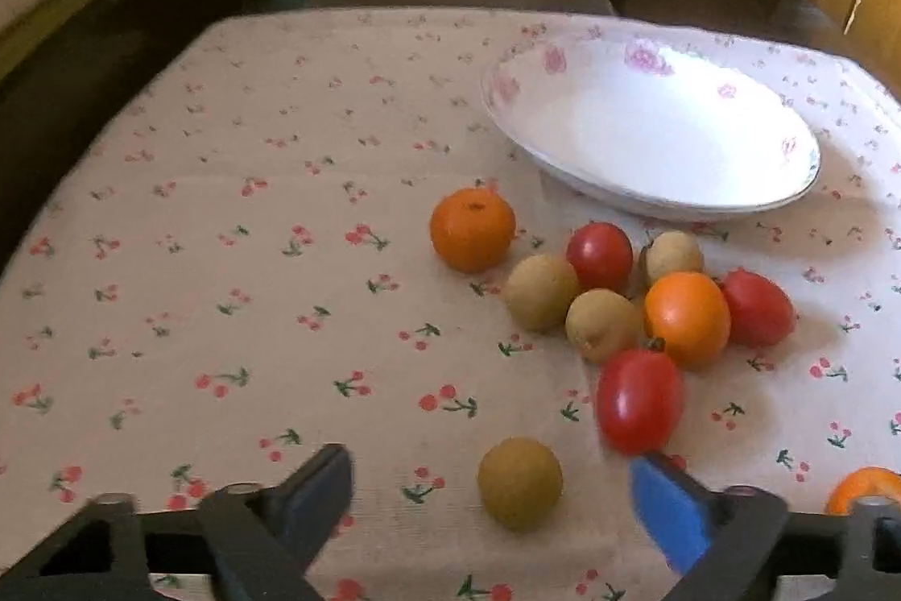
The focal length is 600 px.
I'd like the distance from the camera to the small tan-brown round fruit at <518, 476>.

approx. 7 inches

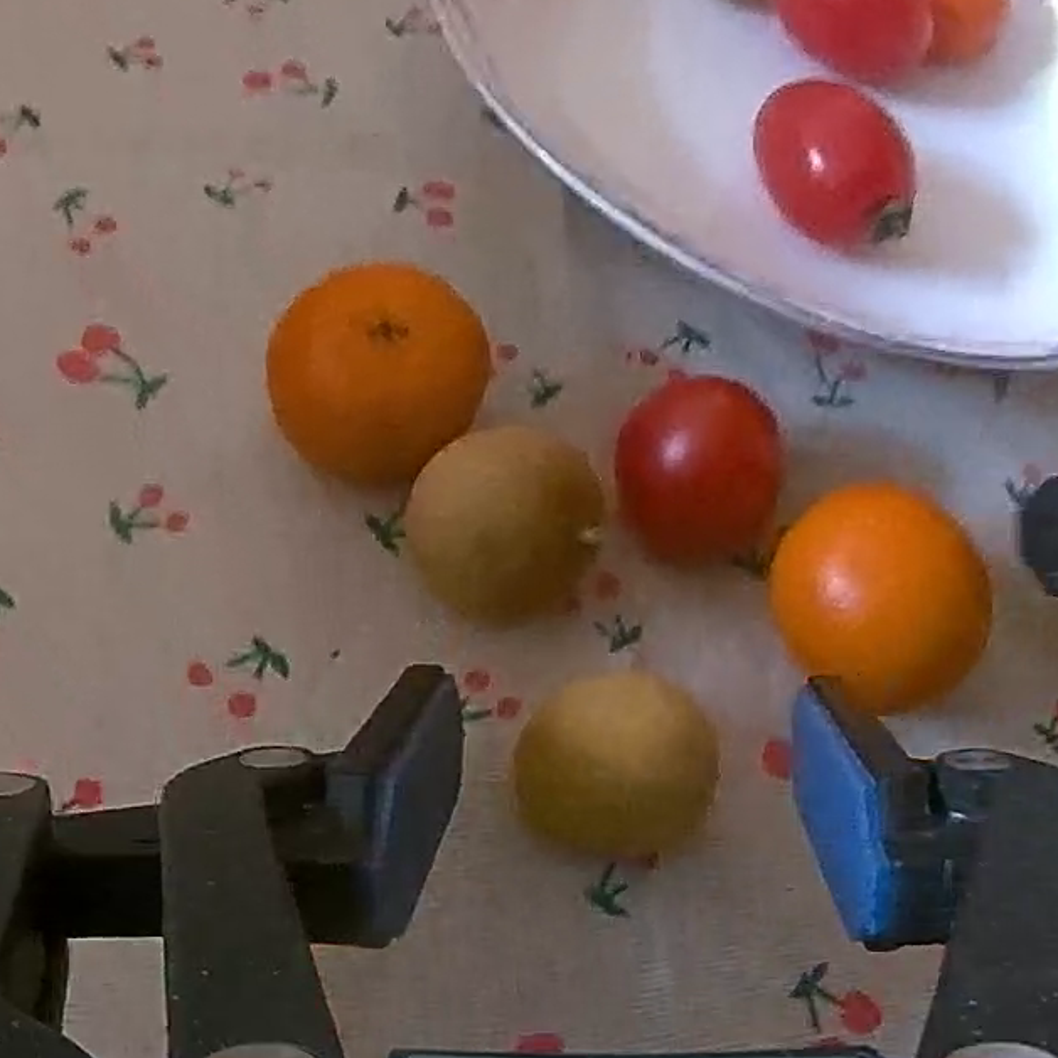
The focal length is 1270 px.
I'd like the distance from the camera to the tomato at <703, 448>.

approx. 8 inches

